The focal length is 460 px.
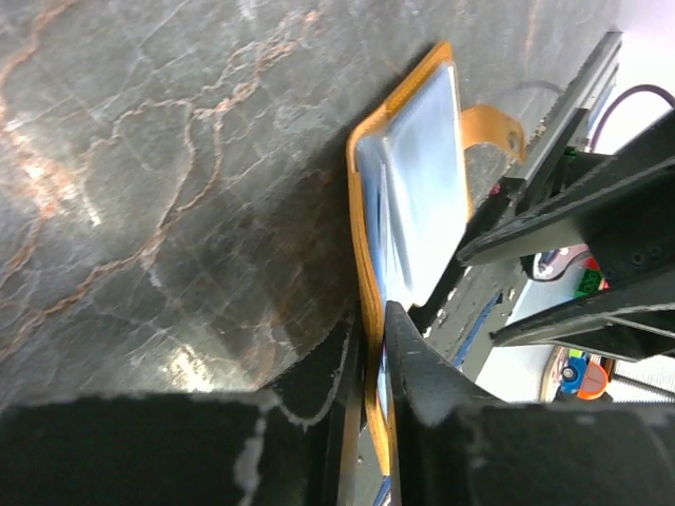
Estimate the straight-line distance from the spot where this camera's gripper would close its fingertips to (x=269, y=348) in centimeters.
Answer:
3.8

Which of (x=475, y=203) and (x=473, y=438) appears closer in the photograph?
(x=473, y=438)

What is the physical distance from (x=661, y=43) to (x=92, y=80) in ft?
2.260

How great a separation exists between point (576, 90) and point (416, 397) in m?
0.459

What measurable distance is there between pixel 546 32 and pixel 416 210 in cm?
22.2

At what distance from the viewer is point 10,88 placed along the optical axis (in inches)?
3.41

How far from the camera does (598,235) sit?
18.4cm

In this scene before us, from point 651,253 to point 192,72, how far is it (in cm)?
17.8

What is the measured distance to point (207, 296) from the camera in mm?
132

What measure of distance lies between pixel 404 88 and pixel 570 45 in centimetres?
28.5

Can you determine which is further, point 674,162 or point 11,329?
point 674,162

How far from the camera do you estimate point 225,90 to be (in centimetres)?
12.1

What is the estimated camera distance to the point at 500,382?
1.409ft

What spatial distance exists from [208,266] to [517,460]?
11.1 centimetres

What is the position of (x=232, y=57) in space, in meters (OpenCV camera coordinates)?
(-0.027, -0.050, 0.121)

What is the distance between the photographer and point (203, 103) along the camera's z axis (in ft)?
0.384

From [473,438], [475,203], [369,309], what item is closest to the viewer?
[473,438]

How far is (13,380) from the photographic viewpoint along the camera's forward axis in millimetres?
98

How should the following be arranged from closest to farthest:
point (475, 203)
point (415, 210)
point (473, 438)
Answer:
point (473, 438) → point (415, 210) → point (475, 203)

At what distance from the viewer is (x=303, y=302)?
167 millimetres

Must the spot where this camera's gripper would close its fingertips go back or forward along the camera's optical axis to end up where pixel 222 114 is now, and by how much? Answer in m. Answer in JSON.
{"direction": "back", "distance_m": 0.027}

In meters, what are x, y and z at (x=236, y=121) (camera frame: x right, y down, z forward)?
(-0.027, -0.035, 0.126)

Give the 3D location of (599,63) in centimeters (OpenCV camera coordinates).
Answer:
(29.6, -21.5, 48.9)

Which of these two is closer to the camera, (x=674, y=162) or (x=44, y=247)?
(x=44, y=247)

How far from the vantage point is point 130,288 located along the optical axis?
11.3 centimetres

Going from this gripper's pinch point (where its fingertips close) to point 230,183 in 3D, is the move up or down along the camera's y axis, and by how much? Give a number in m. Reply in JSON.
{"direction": "up", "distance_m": 0.038}

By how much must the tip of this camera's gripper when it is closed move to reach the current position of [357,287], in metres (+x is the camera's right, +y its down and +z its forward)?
(-0.003, -0.005, 0.043)
